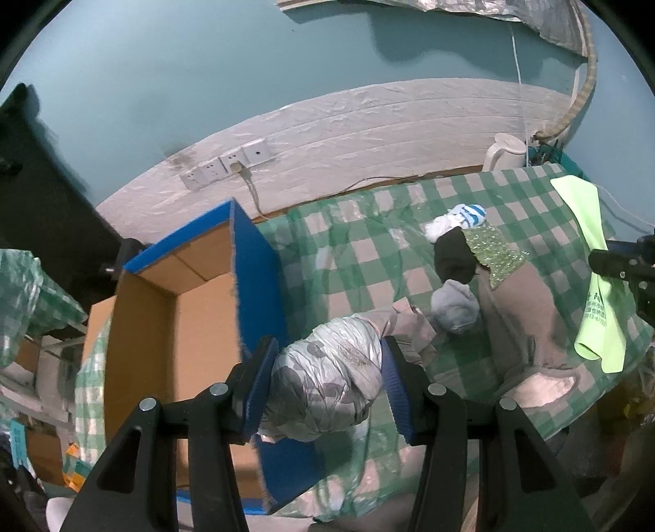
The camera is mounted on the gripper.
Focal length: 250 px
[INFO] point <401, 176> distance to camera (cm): 85.4
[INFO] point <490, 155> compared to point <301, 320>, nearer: point <301, 320>
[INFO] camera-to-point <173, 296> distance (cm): 37.1
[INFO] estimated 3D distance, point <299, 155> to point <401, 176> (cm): 38.3
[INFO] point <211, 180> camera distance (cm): 76.4
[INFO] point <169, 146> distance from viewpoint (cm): 61.5
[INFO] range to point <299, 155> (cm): 74.4
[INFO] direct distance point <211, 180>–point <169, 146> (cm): 20.1
